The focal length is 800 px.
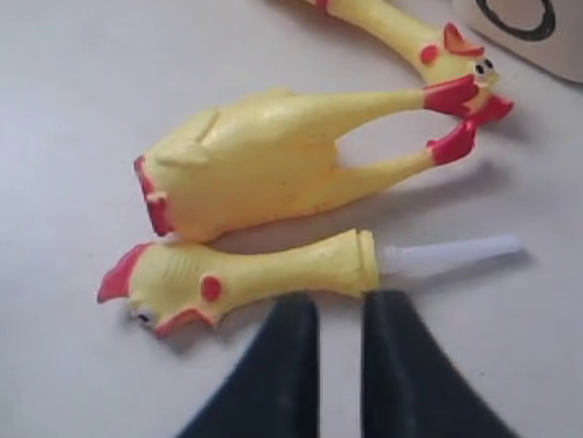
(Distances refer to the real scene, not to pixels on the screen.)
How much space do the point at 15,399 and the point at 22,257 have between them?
9.2 cm

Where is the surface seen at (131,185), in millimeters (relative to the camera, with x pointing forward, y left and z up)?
(558, 109, 23)

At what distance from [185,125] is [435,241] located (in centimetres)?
17.7

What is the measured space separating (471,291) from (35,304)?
0.888 ft

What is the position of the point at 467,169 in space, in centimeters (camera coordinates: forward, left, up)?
(54.8, -12.2, 3.4)

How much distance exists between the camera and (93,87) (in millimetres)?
602

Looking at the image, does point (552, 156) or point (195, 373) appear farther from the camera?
point (552, 156)

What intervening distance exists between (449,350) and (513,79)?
218 millimetres

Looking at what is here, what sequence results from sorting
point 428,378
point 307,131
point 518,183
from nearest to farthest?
1. point 428,378
2. point 307,131
3. point 518,183

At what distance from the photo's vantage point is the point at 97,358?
499 millimetres

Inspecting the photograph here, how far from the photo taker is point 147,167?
481 mm

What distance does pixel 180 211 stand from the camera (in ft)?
1.601

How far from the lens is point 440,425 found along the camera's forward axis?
0.082 meters

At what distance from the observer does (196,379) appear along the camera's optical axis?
1.602 ft

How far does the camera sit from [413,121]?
571mm

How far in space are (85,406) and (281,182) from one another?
0.557ft

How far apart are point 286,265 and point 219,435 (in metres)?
0.409

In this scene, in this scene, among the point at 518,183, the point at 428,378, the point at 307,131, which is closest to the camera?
the point at 428,378

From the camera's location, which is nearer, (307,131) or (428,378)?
(428,378)

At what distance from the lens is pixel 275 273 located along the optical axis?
19.30 inches

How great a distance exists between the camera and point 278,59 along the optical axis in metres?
0.606

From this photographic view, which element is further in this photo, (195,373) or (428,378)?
(195,373)

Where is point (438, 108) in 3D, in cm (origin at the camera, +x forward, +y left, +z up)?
(50.0, -9.3, 6.9)
